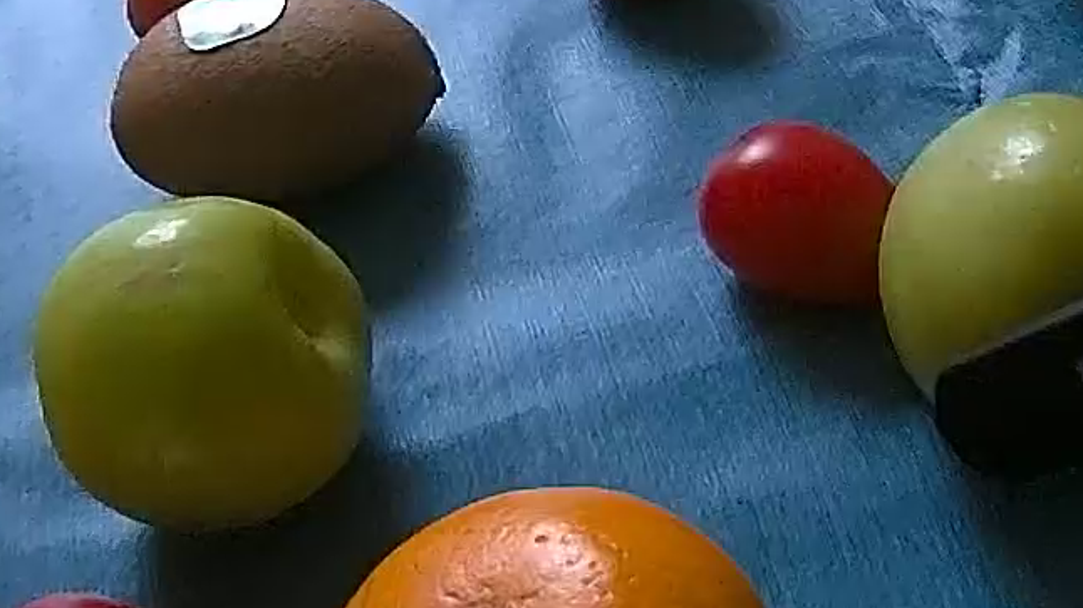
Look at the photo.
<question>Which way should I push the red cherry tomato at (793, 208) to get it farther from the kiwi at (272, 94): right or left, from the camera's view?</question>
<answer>right</answer>
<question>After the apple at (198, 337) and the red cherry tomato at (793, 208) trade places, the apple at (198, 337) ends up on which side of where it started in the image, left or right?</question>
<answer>right</answer>
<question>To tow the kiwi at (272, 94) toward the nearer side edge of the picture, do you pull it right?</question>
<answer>no</answer>
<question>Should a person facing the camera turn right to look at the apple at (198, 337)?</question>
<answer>yes</answer>
